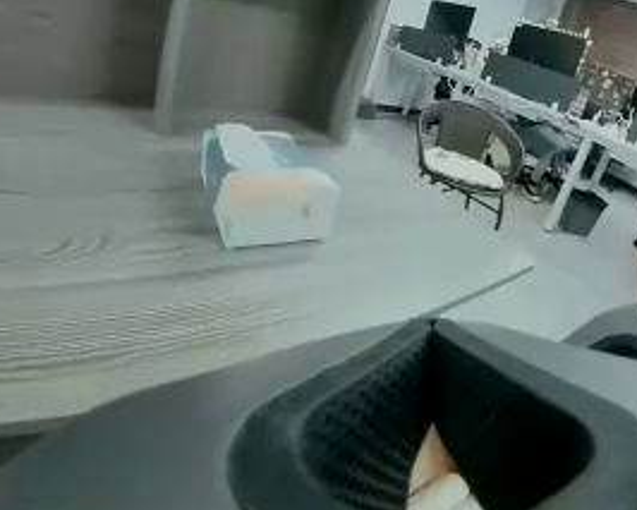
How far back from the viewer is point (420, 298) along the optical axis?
0.284 meters

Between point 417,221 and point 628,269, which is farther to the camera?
point 628,269

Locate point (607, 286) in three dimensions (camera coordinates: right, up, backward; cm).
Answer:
(169.7, -29.5, -177.8)

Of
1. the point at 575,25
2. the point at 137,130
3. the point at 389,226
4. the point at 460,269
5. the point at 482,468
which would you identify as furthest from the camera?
the point at 575,25

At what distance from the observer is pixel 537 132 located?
99.75 inches

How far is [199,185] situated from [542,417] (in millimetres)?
343

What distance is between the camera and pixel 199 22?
0.449 metres

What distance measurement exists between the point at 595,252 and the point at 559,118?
1023mm

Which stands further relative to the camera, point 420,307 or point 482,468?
point 420,307

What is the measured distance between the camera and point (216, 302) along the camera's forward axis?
0.244 meters

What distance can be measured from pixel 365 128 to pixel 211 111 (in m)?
2.973

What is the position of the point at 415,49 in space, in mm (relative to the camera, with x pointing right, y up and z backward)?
(901, 2042, -3092)

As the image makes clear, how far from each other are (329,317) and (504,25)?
208.44 inches

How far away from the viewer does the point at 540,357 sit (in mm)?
81

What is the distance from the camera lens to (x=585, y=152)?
1790mm

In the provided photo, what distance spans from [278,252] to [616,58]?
5775 mm

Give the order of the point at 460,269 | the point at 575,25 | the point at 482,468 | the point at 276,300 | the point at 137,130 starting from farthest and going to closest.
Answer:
the point at 575,25
the point at 137,130
the point at 460,269
the point at 276,300
the point at 482,468

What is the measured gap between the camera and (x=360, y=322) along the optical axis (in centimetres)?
25.4

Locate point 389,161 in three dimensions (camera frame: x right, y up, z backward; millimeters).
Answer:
(103, 139, -524)

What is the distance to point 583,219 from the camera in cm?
213.7

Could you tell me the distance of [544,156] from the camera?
2609mm

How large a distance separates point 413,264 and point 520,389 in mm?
250

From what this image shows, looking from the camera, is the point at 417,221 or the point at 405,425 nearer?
the point at 405,425
